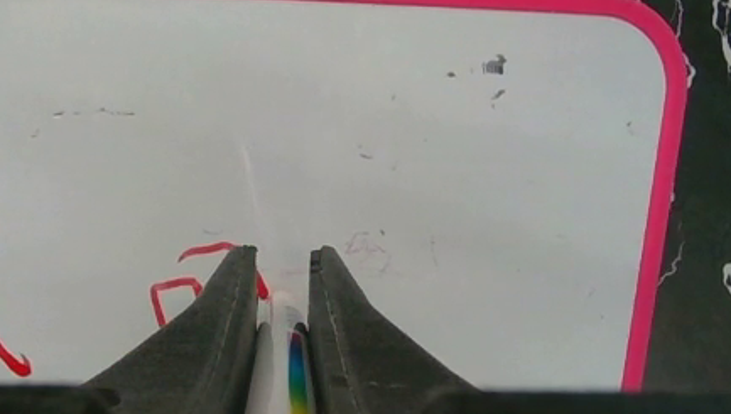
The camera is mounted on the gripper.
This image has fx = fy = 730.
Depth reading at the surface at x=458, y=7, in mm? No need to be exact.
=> 181 mm
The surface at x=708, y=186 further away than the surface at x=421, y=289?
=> Yes
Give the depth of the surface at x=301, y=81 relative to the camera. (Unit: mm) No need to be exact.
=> 179 mm
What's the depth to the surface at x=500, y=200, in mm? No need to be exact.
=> 195 mm
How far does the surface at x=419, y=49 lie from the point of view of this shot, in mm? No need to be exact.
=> 182 mm
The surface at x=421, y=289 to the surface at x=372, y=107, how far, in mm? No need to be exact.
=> 50 mm
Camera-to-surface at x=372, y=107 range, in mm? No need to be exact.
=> 183 mm
